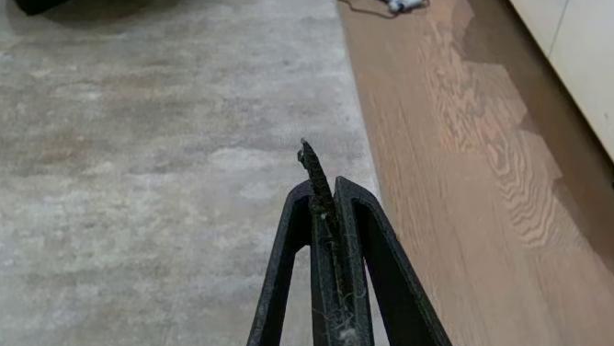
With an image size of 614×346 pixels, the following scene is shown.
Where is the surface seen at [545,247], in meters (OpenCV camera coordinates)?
(0.481, 0.153, 1.221)

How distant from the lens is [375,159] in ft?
4.645

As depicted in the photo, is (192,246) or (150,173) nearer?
(192,246)

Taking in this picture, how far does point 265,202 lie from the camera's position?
1305 mm

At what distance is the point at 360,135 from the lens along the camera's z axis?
1470 mm

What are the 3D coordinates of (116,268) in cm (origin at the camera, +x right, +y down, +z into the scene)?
(-38.4, 19.1, 117.2)

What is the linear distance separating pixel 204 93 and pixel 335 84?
0.347m

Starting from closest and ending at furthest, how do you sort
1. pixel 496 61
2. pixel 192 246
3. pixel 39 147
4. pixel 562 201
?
pixel 192 246 < pixel 562 201 < pixel 39 147 < pixel 496 61

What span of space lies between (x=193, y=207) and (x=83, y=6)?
0.996 meters

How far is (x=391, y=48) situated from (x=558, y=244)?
0.783m

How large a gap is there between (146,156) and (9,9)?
0.910m

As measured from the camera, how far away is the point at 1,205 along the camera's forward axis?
129.3cm

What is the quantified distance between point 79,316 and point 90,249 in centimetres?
16.3

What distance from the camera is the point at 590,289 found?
3.765 ft

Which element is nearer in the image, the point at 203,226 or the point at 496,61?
the point at 203,226

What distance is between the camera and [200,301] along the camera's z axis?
1.115 m

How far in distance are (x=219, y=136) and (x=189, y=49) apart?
1.336 ft

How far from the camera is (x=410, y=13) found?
1.904m

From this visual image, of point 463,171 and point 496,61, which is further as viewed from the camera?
point 496,61

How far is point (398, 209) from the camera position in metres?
1.276

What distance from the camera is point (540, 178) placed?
53.95 inches

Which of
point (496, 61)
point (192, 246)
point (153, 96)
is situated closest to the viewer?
point (192, 246)

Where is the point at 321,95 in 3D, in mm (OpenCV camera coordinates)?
(34, -200, 1588)
